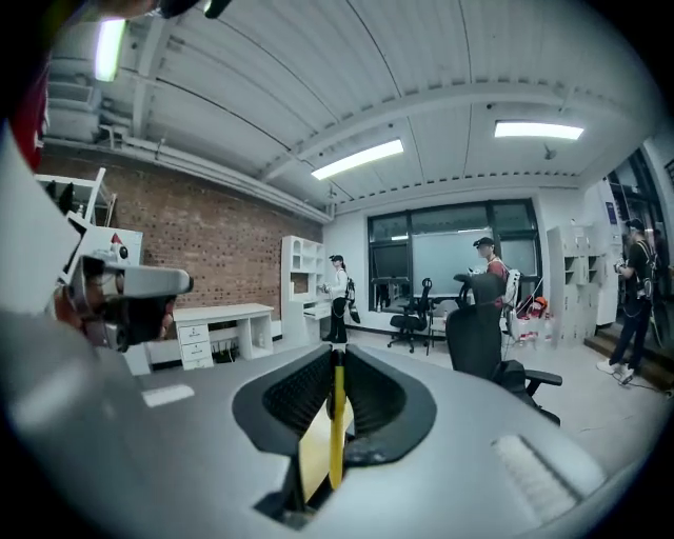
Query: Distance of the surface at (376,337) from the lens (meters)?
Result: 2.775 m
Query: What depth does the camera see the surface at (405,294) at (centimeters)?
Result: 306.5 cm
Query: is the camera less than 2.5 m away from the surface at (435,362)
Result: Yes
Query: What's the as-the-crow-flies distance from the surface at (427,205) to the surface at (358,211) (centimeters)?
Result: 145.3 cm
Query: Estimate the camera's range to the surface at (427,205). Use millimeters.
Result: 2852 mm
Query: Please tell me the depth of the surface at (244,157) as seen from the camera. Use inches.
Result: 71.0 in
